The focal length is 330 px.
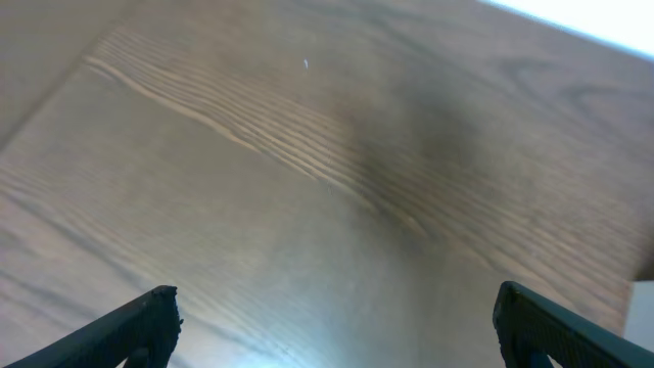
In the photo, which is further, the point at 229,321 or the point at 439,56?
the point at 439,56

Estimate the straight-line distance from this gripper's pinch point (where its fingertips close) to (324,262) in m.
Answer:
0.268

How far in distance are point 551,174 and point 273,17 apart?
41.2cm

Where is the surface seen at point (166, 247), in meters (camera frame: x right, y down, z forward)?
(-0.182, 0.071, 0.368)

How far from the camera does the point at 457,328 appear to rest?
33.3cm

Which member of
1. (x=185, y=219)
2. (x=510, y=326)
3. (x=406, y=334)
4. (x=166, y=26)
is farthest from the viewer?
(x=166, y=26)

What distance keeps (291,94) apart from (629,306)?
43.4 centimetres

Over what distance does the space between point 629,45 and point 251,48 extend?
500mm

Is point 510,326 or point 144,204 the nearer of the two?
point 510,326

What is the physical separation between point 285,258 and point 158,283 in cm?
13.9

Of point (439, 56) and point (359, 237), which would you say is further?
point (439, 56)

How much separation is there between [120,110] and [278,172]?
228mm

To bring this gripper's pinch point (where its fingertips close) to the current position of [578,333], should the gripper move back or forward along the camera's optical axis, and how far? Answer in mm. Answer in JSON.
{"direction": "back", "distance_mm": 32}

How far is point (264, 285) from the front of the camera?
35.2cm

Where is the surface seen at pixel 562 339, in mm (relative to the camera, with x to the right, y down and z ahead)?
(47, 31, 66)

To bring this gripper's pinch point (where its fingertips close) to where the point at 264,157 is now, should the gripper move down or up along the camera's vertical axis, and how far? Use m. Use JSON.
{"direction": "up", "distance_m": 0.065}

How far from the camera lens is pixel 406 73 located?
1.409 feet

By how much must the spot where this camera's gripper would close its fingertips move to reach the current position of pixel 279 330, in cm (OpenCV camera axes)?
(-5.0, 11.6, 24.3)

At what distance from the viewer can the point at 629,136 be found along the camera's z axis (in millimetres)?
392

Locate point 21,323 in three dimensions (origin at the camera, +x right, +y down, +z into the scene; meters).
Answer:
(-0.325, 0.147, 0.348)

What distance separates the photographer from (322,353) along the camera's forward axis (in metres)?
0.330

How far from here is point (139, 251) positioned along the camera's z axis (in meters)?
0.367

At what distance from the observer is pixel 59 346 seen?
0.064m

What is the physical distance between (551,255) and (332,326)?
24.5 centimetres

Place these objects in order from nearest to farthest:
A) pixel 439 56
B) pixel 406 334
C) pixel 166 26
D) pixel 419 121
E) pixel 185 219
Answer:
pixel 406 334 → pixel 185 219 → pixel 419 121 → pixel 439 56 → pixel 166 26

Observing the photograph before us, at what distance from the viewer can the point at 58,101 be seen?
1.419 ft

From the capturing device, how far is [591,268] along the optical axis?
1.138ft
